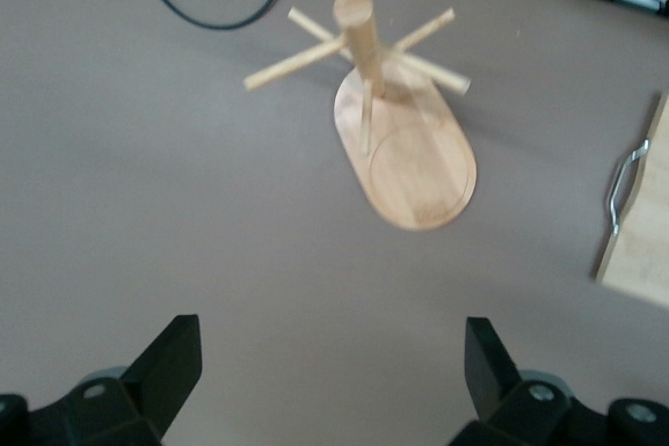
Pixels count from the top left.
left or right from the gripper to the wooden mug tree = right
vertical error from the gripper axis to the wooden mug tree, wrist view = 59 mm up
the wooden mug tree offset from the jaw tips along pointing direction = 391 mm
